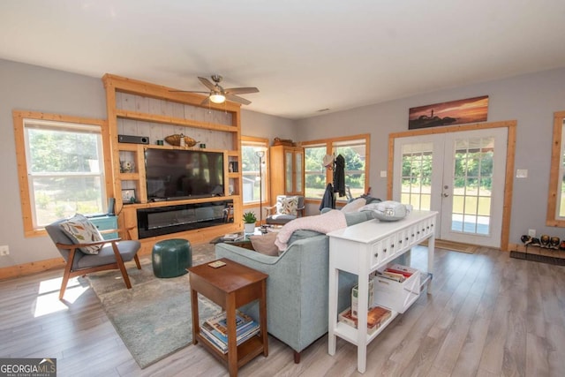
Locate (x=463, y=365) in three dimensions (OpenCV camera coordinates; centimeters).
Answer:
(120, 118, 165)

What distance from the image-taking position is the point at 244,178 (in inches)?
228

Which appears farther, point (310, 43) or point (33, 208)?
point (33, 208)

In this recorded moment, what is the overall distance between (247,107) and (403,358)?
4989 millimetres

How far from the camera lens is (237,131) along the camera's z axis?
203 inches

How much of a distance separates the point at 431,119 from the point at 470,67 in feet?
3.87

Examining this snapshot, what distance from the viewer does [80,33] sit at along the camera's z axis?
8.21 feet

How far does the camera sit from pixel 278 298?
1683mm

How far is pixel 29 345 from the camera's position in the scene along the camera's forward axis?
1.87 metres

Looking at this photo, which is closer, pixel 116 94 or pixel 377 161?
pixel 116 94

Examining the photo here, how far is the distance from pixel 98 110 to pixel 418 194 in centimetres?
558

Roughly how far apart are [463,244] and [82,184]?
20.4ft

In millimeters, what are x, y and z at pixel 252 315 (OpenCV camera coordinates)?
(-233, 974, 1899)

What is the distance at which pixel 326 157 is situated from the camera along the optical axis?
5.19 m

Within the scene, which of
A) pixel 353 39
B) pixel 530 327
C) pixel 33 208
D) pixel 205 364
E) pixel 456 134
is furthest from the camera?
pixel 456 134

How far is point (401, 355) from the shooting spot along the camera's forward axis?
175 cm

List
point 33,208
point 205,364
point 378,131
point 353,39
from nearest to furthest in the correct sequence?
1. point 205,364
2. point 353,39
3. point 33,208
4. point 378,131

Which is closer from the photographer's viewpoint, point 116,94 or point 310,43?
point 310,43

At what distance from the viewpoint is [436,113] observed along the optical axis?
4.46 metres

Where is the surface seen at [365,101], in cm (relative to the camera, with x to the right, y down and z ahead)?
(167, -177, 503)

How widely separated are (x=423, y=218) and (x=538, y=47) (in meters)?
2.64

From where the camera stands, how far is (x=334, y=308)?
1.69 metres

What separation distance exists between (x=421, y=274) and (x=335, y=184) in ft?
8.94
